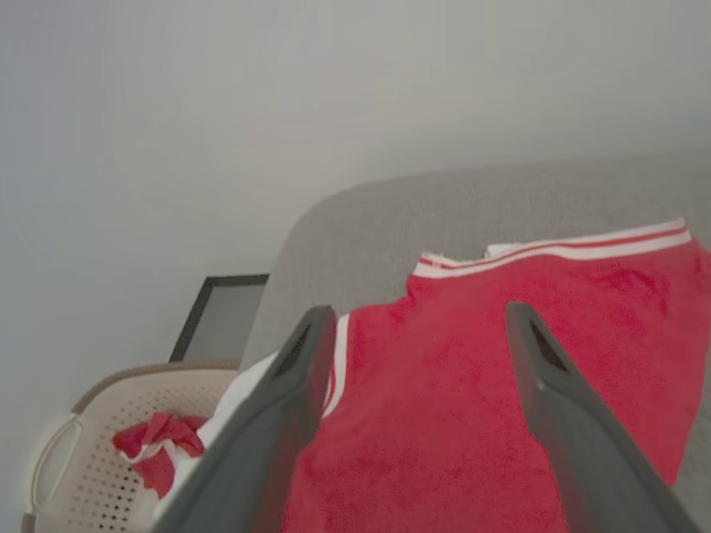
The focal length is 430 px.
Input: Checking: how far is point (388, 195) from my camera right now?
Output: 43.7 centimeters
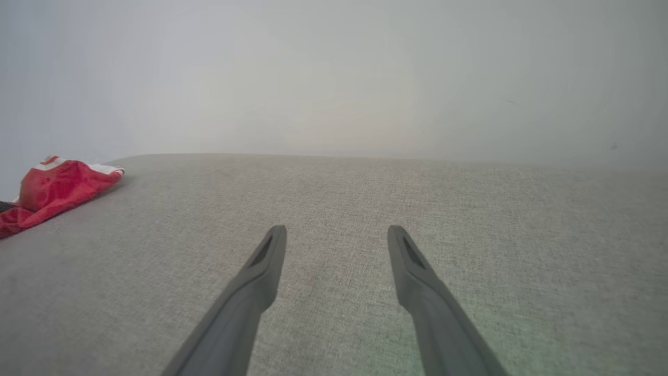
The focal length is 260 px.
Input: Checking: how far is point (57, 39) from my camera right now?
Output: 59.4 centimeters
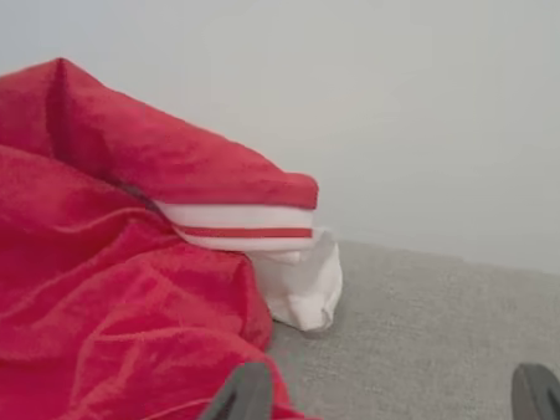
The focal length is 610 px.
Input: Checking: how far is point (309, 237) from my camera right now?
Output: 23.9 centimeters
